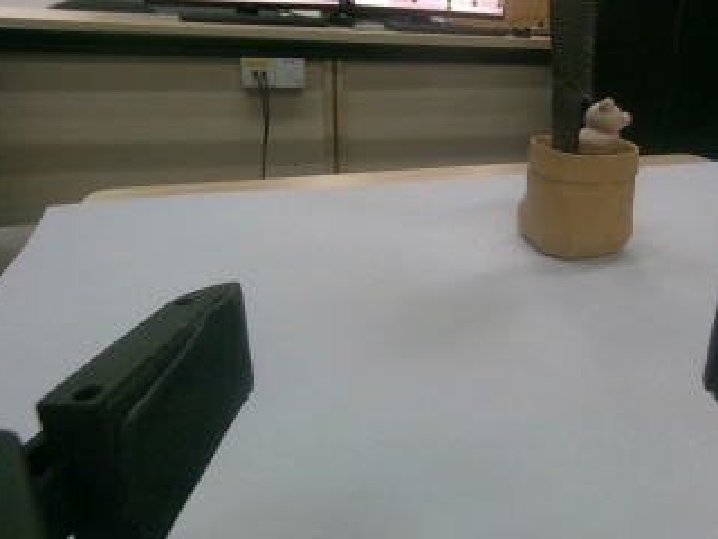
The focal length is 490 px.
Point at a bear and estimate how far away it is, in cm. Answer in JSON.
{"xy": [604, 124], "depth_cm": 35.2}
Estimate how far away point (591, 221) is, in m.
0.34
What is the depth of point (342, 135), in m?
1.53
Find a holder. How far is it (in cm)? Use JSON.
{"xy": [577, 198], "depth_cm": 32.8}
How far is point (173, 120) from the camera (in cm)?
130.3
